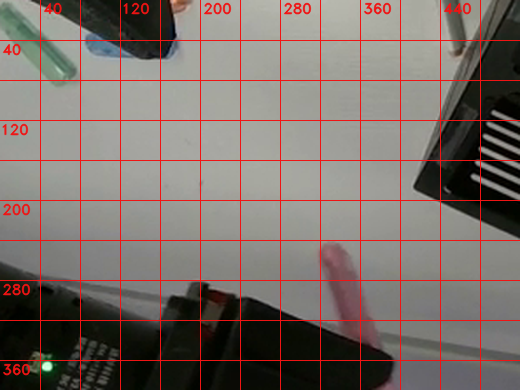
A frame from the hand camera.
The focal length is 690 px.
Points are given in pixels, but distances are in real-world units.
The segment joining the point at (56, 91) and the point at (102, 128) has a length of 54 mm.
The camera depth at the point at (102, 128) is 679 mm.
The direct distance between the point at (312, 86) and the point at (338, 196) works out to 118 mm.
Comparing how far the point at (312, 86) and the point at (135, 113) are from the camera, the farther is the point at (135, 113).
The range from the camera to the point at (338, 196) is 611 mm.
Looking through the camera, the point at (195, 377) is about 279 mm away.
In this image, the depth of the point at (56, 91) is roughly 669 mm.
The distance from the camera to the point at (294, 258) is 699 mm.
